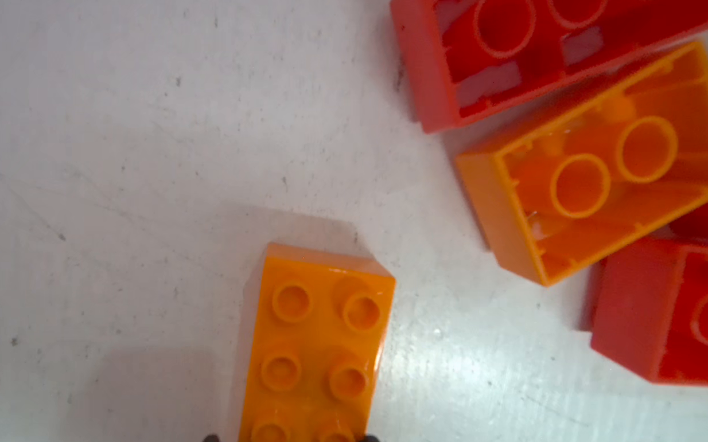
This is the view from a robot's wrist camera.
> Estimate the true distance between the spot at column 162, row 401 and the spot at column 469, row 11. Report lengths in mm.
Taking depth into account, the spot at column 162, row 401 and the spot at column 469, row 11 are 121 millimeters apart.
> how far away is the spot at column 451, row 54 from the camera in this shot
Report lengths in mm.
The scene depth at the spot at column 451, row 54 is 92 millimeters.
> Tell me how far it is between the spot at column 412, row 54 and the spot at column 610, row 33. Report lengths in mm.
The spot at column 412, row 54 and the spot at column 610, row 33 sit about 48 millimeters from each other.
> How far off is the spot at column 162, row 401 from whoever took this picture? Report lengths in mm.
The spot at column 162, row 401 sits 104 millimeters from the camera.
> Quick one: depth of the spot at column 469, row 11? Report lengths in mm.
The spot at column 469, row 11 is at a depth of 88 millimeters.
